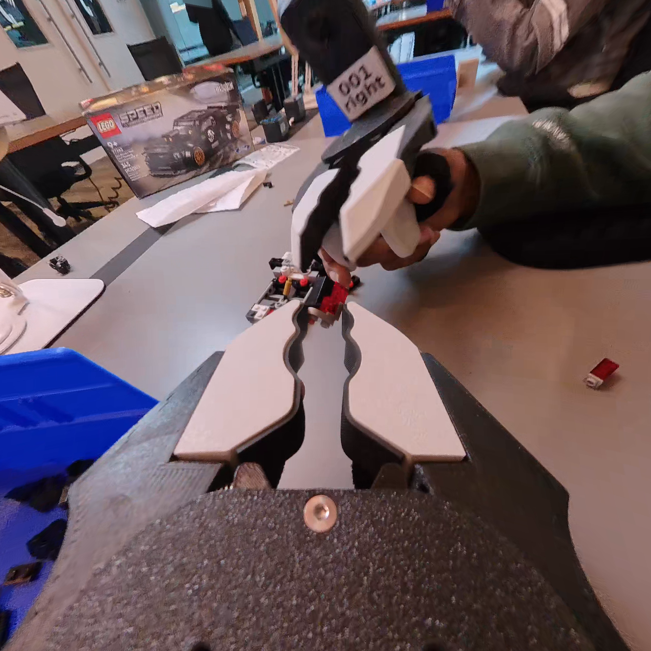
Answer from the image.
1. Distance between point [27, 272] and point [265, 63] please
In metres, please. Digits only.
3.363
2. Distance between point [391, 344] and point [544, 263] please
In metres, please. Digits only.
0.231
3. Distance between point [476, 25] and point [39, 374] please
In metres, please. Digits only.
0.993
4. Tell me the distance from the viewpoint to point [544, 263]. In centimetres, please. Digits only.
24.1
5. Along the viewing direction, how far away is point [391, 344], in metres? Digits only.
0.098
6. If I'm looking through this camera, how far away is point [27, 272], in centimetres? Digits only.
41.4
